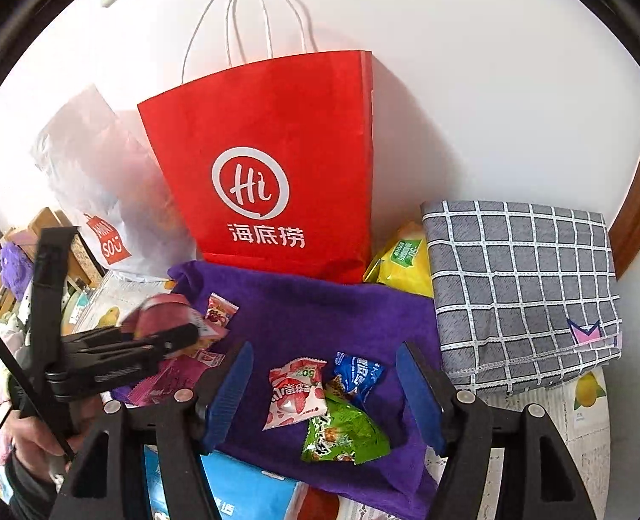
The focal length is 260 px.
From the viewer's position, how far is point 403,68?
21.7 cm

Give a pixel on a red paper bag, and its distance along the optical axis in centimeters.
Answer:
[273,175], 22.9 centimeters

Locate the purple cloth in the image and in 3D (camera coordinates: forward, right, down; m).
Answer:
[320,310], at (0.305, 0.000, 0.060)

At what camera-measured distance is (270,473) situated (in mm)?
146

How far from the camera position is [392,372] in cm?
24.0

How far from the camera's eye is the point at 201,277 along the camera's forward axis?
345 millimetres

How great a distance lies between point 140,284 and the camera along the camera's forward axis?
383 millimetres

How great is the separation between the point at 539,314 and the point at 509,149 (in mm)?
207

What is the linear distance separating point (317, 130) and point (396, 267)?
17.7 centimetres

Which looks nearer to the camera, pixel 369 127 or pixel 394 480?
pixel 394 480

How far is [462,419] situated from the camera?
0.063 m

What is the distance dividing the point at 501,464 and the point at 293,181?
351mm

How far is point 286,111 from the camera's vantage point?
185mm

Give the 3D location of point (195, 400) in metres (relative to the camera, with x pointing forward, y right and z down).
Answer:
(0.067, -0.040, 0.044)

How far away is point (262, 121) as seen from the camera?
0.193 m

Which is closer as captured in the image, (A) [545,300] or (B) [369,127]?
(B) [369,127]

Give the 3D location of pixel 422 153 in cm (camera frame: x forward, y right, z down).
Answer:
(28.6, 12.4, -13.3)

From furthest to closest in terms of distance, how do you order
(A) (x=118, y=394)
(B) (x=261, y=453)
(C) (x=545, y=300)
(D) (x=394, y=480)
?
(C) (x=545, y=300) → (A) (x=118, y=394) → (B) (x=261, y=453) → (D) (x=394, y=480)

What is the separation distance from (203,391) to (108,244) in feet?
1.290
